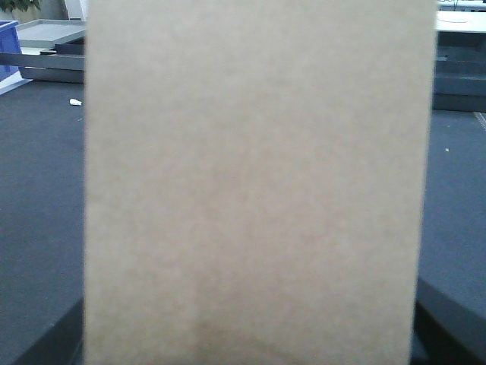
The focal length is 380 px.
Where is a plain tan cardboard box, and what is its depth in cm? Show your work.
Location: (258, 175)
Edge pixels: (85, 182), (424, 182)
Apparent span = 424 - 85 = 339 px
Actual span ≈ 6.5 cm
Distance = focal length · actual span / apparent span = 380 · 6.5 / 339 = 7.3 cm
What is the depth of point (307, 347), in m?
0.07
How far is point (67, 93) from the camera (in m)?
1.06
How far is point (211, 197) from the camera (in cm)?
7.2
